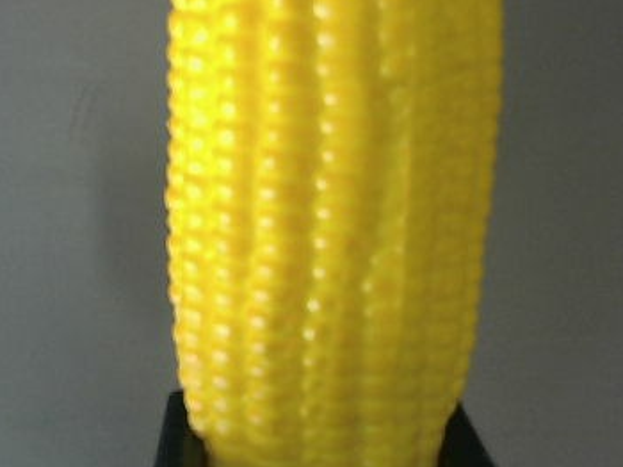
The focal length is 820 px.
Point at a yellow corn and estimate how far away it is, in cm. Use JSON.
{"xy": [337, 15], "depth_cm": 10.7}
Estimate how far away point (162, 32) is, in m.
0.183
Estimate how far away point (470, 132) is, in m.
0.117
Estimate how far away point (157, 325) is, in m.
0.194
